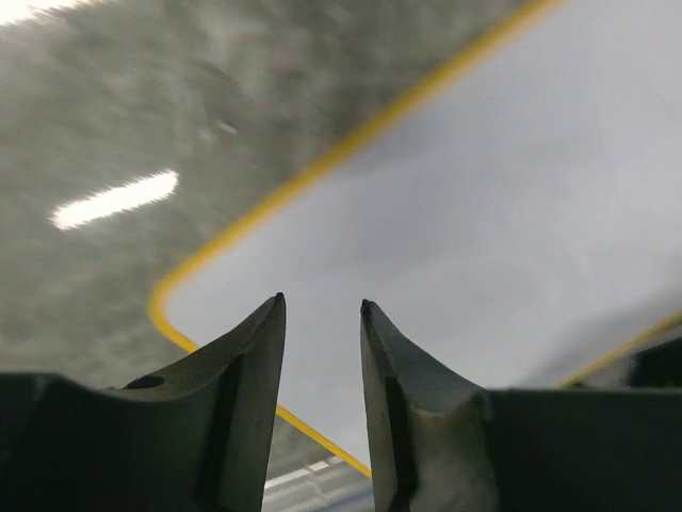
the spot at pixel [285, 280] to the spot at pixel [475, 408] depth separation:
195 millimetres
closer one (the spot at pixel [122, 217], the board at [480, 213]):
The spot at pixel [122, 217]
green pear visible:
No
